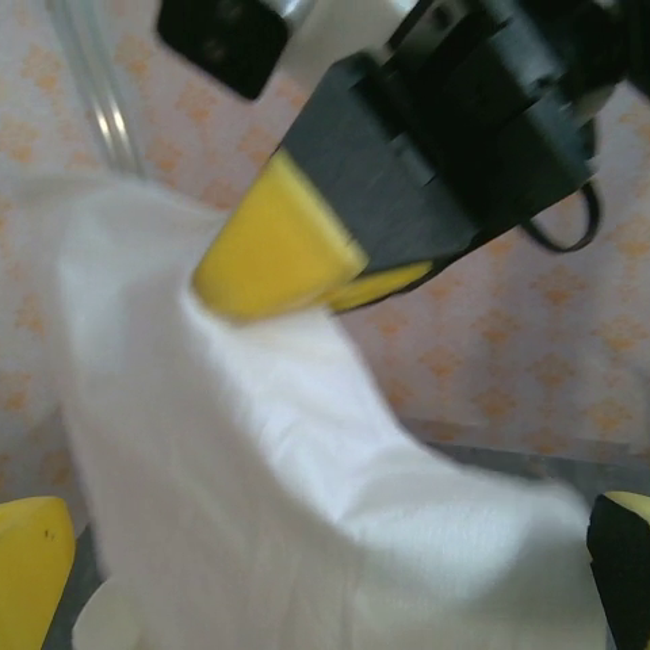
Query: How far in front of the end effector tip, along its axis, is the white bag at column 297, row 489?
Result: Around 8mm
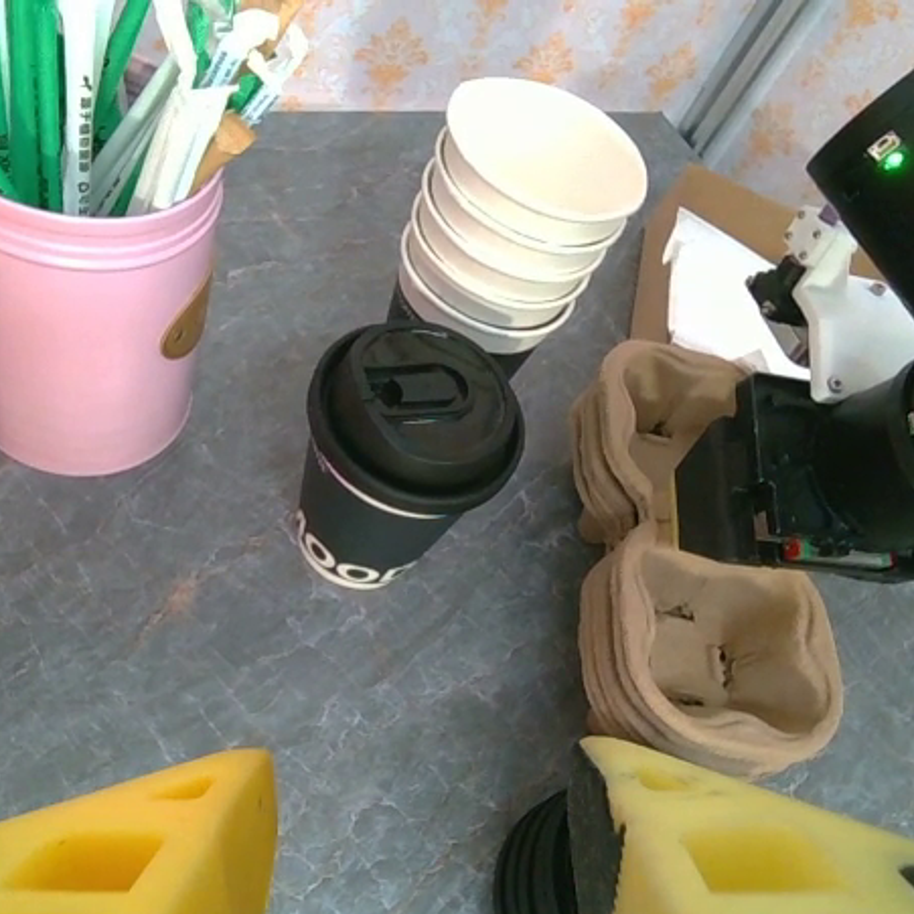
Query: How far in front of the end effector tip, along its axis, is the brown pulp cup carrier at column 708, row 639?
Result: Around 253mm
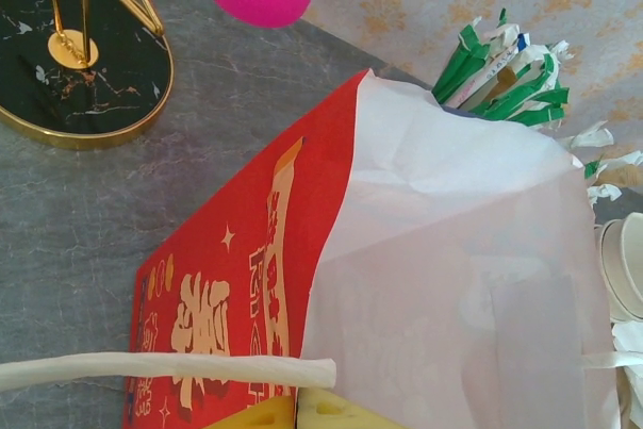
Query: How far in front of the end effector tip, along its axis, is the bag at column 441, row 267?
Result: Around 90mm
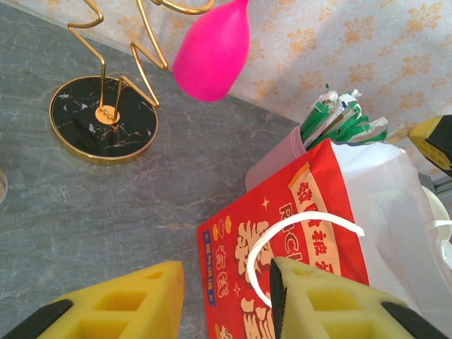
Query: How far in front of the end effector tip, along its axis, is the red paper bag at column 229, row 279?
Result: Around 163mm
